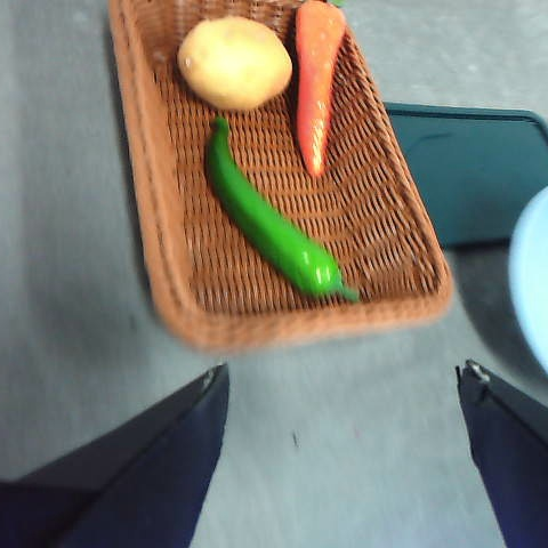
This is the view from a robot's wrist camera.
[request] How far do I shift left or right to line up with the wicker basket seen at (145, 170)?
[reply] 120 mm to the left
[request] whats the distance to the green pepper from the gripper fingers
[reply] roughly 236 mm
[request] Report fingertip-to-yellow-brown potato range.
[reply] roughly 306 mm
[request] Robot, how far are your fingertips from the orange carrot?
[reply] roughly 330 mm
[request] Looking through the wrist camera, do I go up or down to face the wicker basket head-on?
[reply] up
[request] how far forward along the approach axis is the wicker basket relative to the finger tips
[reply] roughly 199 mm
